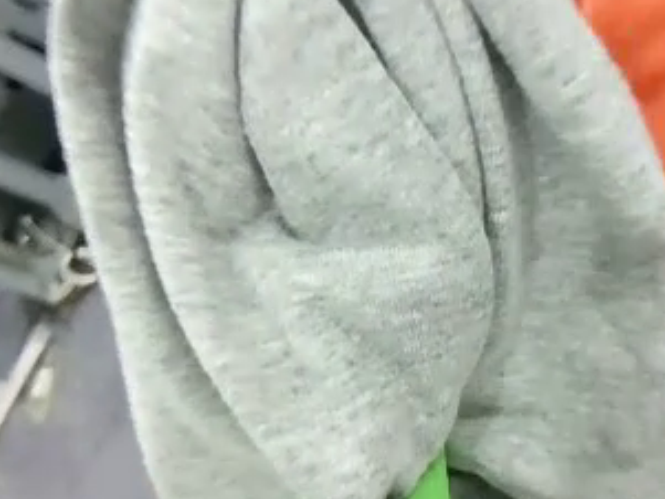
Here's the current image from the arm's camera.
What's the distance from my viewpoint to pixel (100, 440)?
Answer:
It's about 77.3 inches away.
What's the distance from my viewpoint to pixel (277, 9)?
Answer:
It's about 4.0 inches away.
What's the distance from my viewpoint to pixel (305, 102)?
Answer:
It's about 4.1 inches away.
What's the distance from my viewpoint to pixel (160, 5)?
Answer:
It's about 4.1 inches away.
